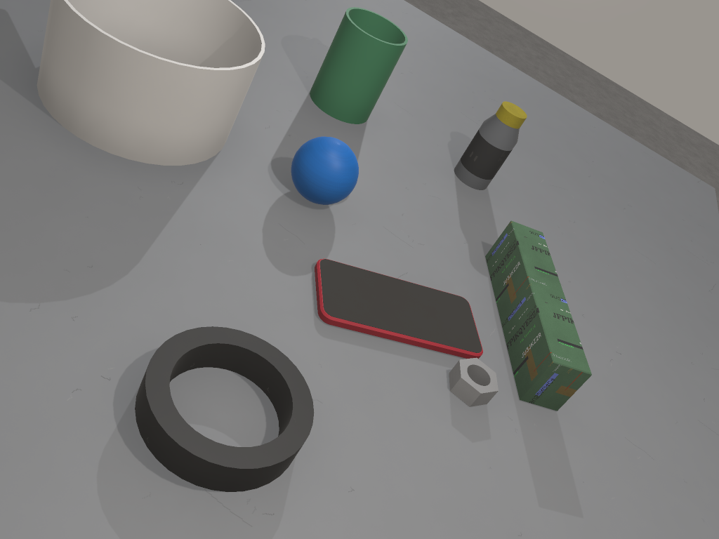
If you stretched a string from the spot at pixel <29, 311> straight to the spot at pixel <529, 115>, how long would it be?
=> 793 mm
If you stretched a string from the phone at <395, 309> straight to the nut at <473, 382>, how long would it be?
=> 85 mm
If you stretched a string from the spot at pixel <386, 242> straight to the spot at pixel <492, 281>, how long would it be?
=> 108 mm
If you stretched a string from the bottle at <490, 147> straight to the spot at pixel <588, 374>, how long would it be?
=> 306 mm
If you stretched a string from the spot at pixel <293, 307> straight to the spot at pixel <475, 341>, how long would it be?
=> 156 mm
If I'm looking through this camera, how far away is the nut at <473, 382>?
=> 561 mm
